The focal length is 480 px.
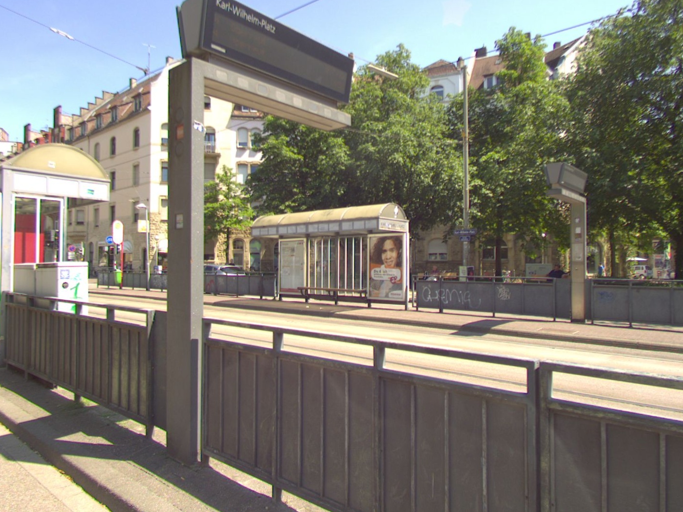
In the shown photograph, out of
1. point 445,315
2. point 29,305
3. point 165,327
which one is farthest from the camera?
point 445,315

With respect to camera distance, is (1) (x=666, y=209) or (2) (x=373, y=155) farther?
(2) (x=373, y=155)

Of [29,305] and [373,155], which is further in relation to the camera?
[373,155]

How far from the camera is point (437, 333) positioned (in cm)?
1025

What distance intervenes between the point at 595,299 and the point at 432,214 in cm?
2116

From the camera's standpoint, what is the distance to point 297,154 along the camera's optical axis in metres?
29.2

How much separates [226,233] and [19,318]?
1458 inches

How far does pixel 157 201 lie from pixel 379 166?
27.1 m

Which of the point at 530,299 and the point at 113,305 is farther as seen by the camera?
the point at 530,299

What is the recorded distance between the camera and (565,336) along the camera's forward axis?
9060 mm

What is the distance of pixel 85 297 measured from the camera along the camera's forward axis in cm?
520

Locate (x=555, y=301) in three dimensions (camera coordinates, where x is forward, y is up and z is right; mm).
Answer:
(11017, -996, 4782)

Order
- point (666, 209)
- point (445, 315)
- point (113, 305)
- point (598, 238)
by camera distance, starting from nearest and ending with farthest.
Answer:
point (113, 305)
point (445, 315)
point (666, 209)
point (598, 238)

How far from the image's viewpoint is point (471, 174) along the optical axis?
25.7m

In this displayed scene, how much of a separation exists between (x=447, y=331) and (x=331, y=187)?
56.5 feet

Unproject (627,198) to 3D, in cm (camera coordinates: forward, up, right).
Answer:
(1893, 216, 1095)

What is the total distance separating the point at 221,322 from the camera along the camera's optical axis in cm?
1195

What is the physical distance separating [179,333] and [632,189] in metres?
14.9

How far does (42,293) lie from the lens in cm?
527

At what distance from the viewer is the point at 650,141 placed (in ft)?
58.0

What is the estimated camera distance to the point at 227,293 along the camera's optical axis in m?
18.8

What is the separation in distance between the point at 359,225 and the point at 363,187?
43.7 ft

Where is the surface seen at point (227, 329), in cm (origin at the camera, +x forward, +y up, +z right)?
(1095, -162, -260)
